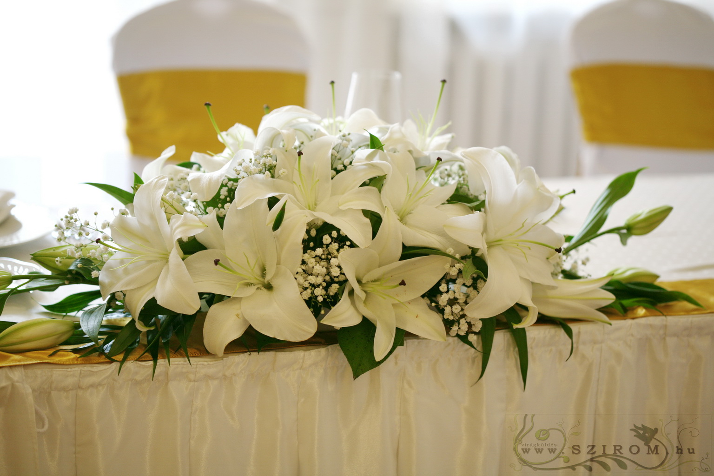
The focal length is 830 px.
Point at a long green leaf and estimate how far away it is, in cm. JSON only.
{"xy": [603, 208], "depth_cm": 96.7}
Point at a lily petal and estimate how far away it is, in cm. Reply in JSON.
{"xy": [410, 276], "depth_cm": 82.0}
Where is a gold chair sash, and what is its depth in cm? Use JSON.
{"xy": [186, 110], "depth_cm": 196.1}
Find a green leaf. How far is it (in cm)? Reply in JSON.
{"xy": [644, 294], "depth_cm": 99.6}
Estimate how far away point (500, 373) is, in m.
0.906
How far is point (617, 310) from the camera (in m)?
0.960
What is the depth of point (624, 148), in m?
2.372
